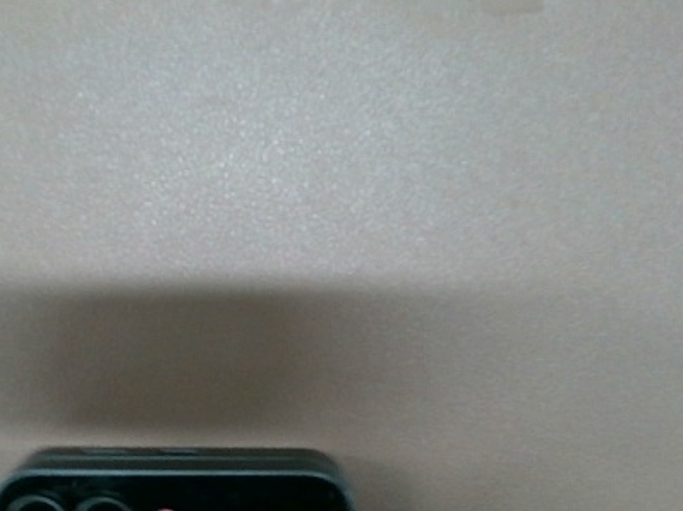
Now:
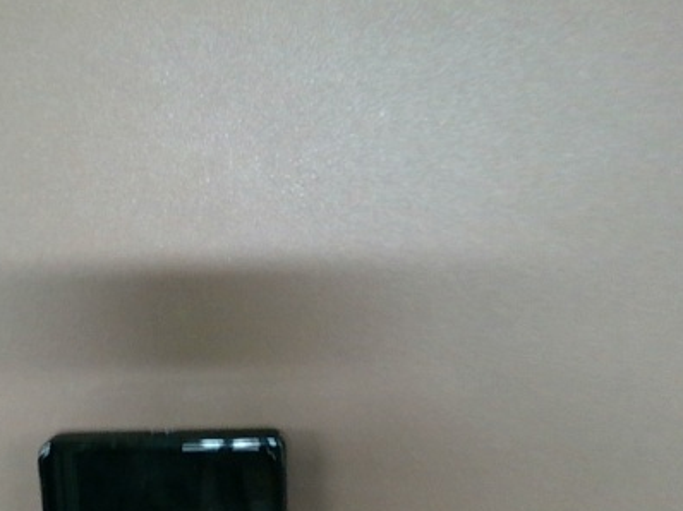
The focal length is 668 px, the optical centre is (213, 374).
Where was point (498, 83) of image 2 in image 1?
out of view
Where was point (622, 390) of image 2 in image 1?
out of view
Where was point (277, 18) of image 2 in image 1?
out of view
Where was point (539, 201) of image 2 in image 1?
out of view
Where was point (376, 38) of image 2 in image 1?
out of view
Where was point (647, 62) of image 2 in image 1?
out of view
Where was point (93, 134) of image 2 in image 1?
out of view
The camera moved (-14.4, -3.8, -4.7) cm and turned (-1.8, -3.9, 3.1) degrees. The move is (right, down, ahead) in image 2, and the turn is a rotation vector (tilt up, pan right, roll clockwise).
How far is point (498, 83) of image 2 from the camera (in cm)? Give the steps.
In image 1: out of view, so can't triangulate
Depth by eye ≈ 16.2 cm
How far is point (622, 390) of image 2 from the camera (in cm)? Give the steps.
In image 1: out of view, so can't triangulate
Depth by eye ≈ 17.7 cm
